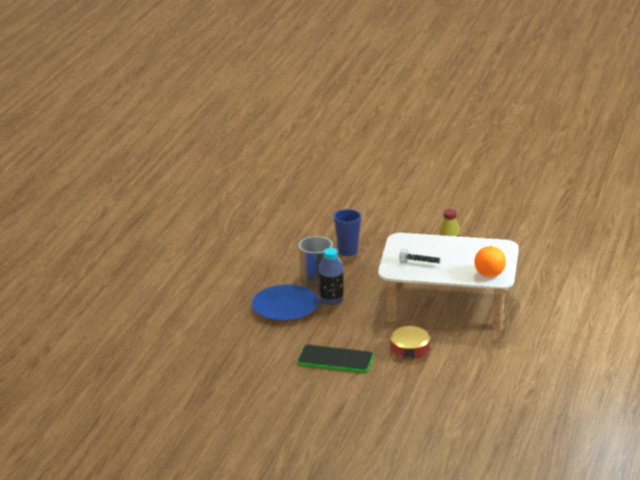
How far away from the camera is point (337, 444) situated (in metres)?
3.144

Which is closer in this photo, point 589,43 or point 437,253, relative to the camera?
point 437,253

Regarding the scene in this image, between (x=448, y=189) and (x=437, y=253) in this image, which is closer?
(x=437, y=253)

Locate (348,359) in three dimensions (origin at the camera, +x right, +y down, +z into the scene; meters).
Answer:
(0.061, 0.255, 3.391)

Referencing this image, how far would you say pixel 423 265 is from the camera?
3515 millimetres

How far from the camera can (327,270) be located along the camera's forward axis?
355.7 centimetres

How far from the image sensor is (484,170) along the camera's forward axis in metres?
4.165

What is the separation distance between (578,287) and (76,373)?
1.155m

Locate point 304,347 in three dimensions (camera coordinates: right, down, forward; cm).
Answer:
(-3.4, 23.2, 343.5)

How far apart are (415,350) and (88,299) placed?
2.570 ft

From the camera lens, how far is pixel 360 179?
413.5cm

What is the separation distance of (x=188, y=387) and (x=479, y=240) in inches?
29.97

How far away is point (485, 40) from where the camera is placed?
4.935 metres

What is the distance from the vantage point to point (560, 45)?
4888 millimetres

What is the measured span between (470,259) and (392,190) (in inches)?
23.20

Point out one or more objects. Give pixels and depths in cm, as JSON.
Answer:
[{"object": "bolt", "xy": [416, 257], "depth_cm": 351.0}, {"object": "cup", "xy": [347, 231], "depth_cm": 374.8}]

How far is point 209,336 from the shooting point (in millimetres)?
3496
